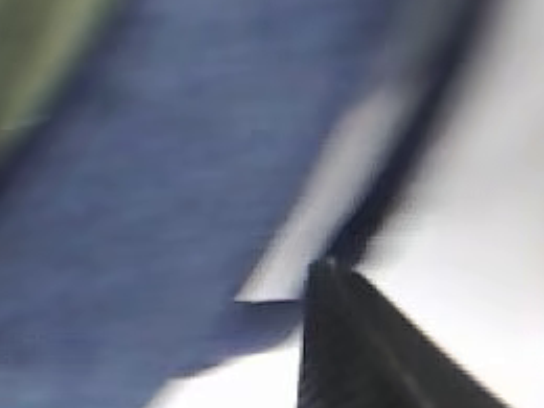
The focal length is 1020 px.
(1) Let me check the distance from the point at (x=503, y=84) to the point at (x=452, y=258). Report lengths in millimetres.
Solution: 50 millimetres
(2) Let me check the distance from the point at (x=459, y=193) to the point at (x=434, y=212). Report lengths in millimetres.
Solution: 12 millimetres
(3) Let me check the distance from the point at (x=450, y=237) to the point at (x=463, y=155). Report lengths in millimetres.
Solution: 23 millimetres
(4) depth from camera for the point at (x=532, y=227)
Report lengths in millimetres.
Solution: 276 millimetres
(5) Is the separation between the point at (x=463, y=155) and the camera under 610 millimetres? Answer yes or no.
Solution: Yes
(6) Please report the distance between the lens and the point at (x=452, y=258). Report lengths in millimetres.
Solution: 299 millimetres
